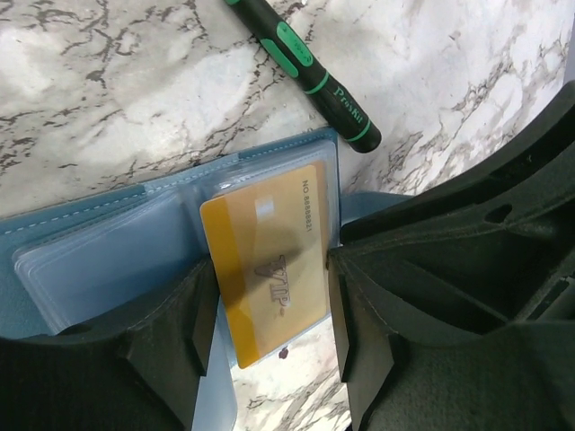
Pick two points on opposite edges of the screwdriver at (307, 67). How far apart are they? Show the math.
Actual span ≈ 1.2 cm
Endpoints: (295, 79), (317, 60)
Apparent span = sqrt((317 - 295)^2 + (79 - 60)^2) = 29 px
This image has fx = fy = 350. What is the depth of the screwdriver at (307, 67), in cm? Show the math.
Distance from the camera = focal length * actual span / apparent span = 350 * 1.2 / 29 = 14.5 cm
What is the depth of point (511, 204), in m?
0.122
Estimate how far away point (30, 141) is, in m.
0.102
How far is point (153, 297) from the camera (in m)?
0.097
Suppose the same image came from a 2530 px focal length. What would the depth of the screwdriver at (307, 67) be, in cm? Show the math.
Distance from the camera = focal length * actual span / apparent span = 2530 * 1.2 / 29 = 104.7 cm
